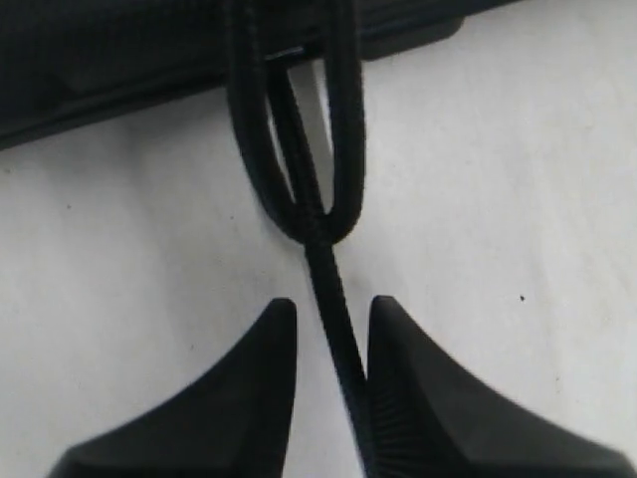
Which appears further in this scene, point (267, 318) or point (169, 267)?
point (169, 267)

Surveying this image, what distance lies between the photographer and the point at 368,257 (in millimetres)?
150

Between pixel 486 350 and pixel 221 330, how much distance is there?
3.29 inches

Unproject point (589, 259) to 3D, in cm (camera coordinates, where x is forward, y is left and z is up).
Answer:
(15.7, -8.6, -1.3)

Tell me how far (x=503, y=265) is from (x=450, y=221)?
2.2 centimetres

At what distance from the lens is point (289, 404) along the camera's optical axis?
104 millimetres

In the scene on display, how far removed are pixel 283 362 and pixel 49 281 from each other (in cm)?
8.8

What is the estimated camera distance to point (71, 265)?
0.143 m

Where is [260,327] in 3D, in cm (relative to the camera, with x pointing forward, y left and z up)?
(9.8, 1.1, -2.2)

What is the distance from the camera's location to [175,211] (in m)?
0.144

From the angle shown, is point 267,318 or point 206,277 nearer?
point 267,318

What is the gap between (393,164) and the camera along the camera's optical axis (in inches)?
5.81

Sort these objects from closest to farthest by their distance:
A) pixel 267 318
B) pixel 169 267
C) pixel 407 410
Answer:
pixel 407 410 → pixel 267 318 → pixel 169 267

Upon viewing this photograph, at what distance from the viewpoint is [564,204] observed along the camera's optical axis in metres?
0.154

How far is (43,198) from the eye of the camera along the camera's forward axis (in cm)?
14.1

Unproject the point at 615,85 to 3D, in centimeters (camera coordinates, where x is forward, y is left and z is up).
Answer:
(15.1, -9.1, 4.1)

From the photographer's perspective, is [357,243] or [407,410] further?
[357,243]

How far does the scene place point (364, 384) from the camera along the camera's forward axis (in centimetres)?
14.0

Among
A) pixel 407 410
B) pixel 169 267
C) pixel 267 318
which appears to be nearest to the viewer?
pixel 407 410

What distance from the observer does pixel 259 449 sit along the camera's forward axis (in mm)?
61

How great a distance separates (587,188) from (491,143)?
0.034m

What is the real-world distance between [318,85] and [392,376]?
8.9cm

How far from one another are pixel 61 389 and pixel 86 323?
0.070 feet
